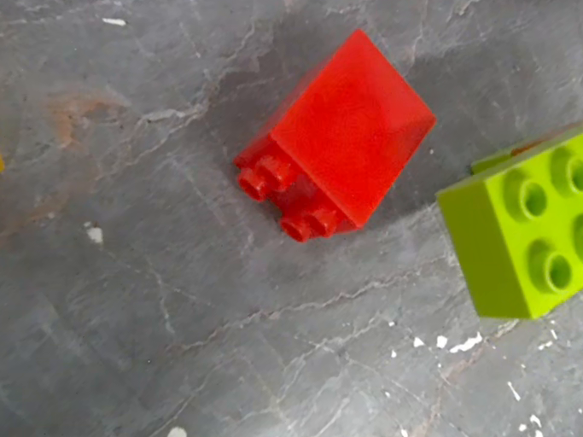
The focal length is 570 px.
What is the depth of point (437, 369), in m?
0.184
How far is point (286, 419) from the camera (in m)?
0.161
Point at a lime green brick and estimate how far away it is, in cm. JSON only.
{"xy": [550, 218], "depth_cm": 13.3}
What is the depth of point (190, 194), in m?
0.156
